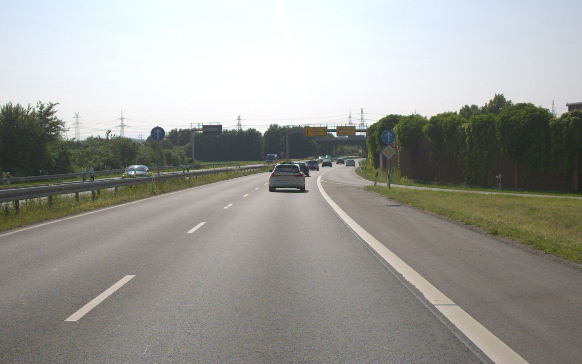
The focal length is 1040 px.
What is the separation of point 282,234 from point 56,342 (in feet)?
41.0

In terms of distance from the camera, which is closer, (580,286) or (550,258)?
(580,286)

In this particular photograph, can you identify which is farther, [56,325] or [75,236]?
[75,236]

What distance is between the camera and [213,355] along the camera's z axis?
8.11 m

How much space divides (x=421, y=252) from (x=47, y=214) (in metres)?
12.8

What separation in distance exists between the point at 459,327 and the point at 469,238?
36.5 ft

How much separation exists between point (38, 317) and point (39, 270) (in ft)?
13.8

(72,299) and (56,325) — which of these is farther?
(72,299)

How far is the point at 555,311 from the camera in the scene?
10.7 metres

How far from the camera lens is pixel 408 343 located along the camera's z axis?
8819mm

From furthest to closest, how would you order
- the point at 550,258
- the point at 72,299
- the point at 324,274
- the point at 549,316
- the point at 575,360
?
the point at 550,258
the point at 324,274
the point at 72,299
the point at 549,316
the point at 575,360

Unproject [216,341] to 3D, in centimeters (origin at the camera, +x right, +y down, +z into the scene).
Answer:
(-60, 135, 868)

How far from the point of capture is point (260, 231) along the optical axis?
22.0 metres

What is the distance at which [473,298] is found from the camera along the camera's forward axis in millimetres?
11625

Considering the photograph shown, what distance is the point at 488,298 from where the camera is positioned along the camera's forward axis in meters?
11.6

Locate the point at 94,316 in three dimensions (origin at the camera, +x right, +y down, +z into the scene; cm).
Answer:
(-189, 133, 1006)

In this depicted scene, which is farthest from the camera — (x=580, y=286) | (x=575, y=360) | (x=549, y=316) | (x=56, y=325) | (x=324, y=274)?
(x=324, y=274)

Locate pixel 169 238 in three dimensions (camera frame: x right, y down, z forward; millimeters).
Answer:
(-2282, 1144, 19843)

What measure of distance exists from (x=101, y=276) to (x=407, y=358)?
630cm

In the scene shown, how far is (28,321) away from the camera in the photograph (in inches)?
385

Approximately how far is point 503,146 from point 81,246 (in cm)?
5199

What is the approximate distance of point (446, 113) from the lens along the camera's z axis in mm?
75860

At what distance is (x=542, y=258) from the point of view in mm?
16540
